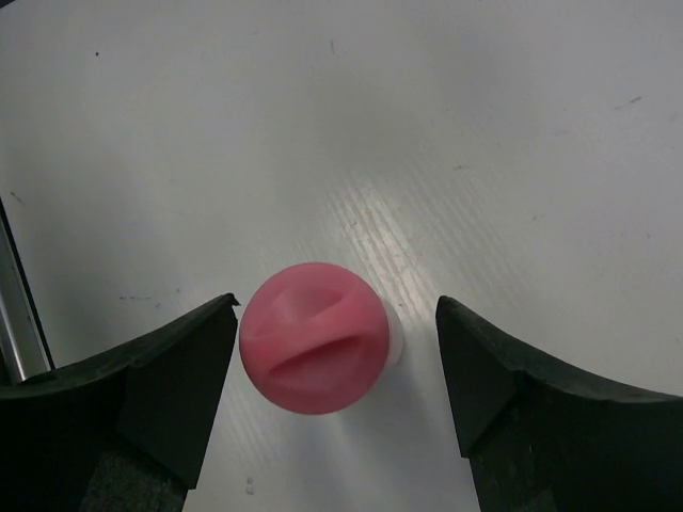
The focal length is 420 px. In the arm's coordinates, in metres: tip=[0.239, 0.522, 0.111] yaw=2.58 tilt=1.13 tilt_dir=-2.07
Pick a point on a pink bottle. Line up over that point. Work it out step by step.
Pink bottle: at (313, 336)
Spot straight below the gripper: (334, 306)
Gap right in the image ≈ 0.002 m
Gap up in the image ≈ -0.013 m
Image right, in the arm's axes = (cos(yaw), sin(yaw)) = (cos(2.58), sin(2.58)) = (-0.846, 0.533)
Image up, in the arm's axes = (-sin(yaw), cos(yaw)) = (-0.533, -0.846)
Move = gap right × image right + gap up × image up = 0.002 × (-0.846, 0.533) + (-0.013) × (-0.533, -0.846) = (0.005, 0.012) m
New position = tip + move = (0.239, 0.522) + (0.005, 0.012) = (0.244, 0.534) m
Length of the move = √(0.005² + 0.012²) = 0.013 m
Lined up before the move (within 0.02 m)? 0.013 < 0.02, so yes
